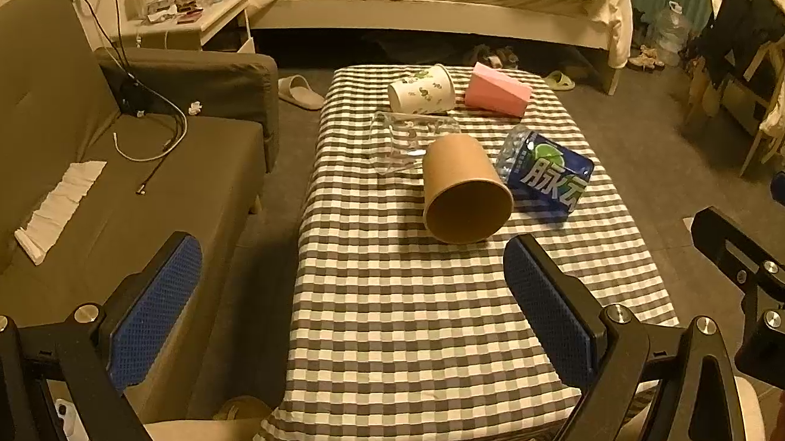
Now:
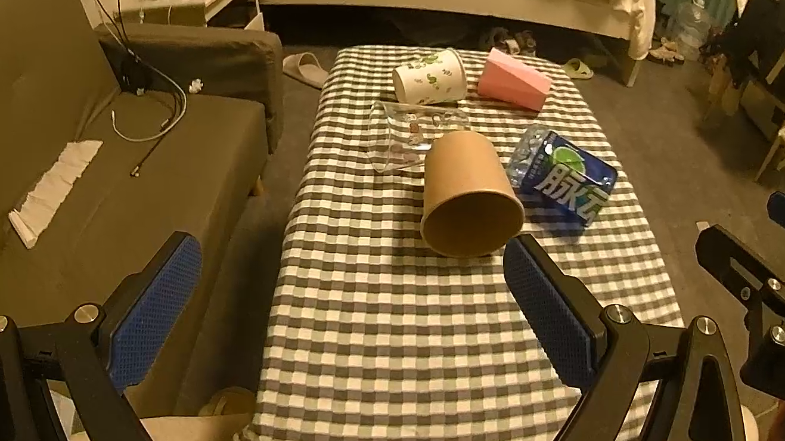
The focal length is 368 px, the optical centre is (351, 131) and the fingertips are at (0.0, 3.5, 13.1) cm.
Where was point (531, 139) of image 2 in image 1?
[515, 140]
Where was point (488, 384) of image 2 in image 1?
[494, 350]
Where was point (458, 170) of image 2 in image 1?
[453, 164]
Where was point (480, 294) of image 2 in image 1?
[479, 273]
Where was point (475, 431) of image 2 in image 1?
[487, 391]
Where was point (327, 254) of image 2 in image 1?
[341, 246]
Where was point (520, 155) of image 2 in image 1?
[506, 155]
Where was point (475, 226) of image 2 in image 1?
[471, 213]
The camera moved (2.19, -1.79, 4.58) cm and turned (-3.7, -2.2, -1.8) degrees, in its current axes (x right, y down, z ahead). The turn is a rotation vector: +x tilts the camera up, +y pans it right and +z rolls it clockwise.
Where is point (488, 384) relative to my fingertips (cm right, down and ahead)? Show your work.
Match in image 1: (494, 350)
Lens distortion: too large to triangulate
Depth ≈ 21.3 cm
Right of the camera ≈ 10.3 cm
Down from the camera ≈ 19.0 cm
From the fingertips = (right, down, depth) − fingertips = (10.3, 19.0, 21.3) − (0.0, 3.5, 13.1) = (10.3, 15.5, 8.2) cm
Between the fingers? no
